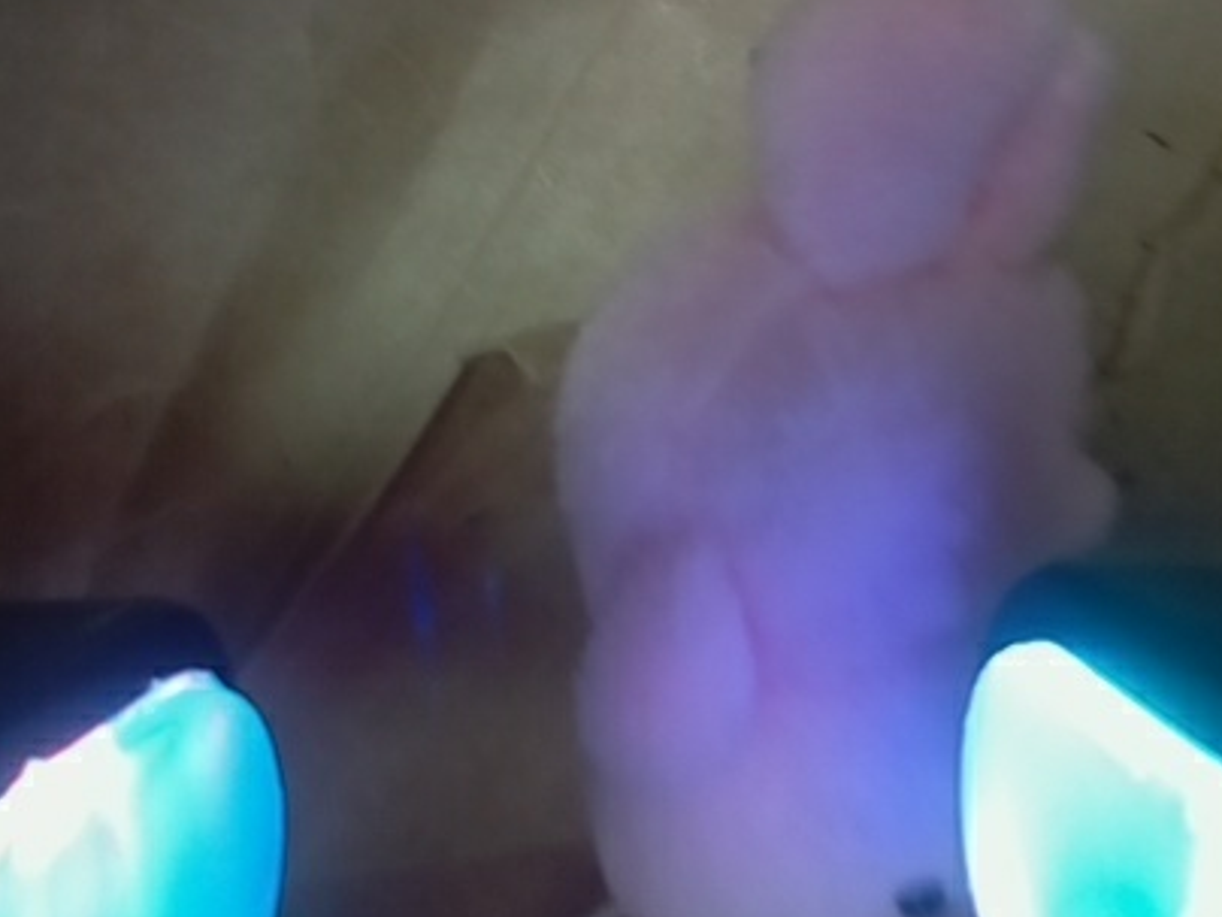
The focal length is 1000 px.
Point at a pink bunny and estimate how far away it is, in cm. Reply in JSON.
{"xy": [827, 407], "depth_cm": 9.4}
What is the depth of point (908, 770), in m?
0.095
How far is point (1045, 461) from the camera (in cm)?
9.6
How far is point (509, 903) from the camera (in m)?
0.108
